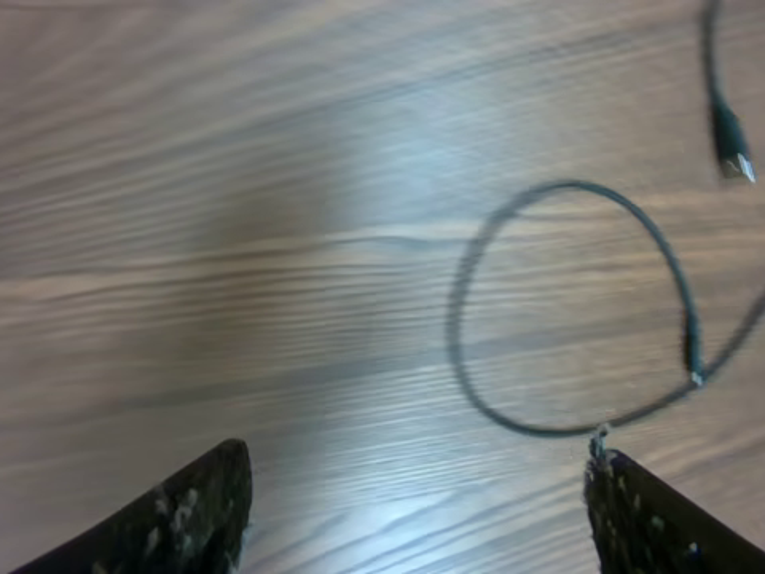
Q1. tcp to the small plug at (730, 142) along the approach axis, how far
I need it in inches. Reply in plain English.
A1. The gripper's remaining advance to be level with the small plug at (730, 142) is 9.6 in.

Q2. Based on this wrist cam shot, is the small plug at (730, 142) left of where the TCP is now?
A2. no

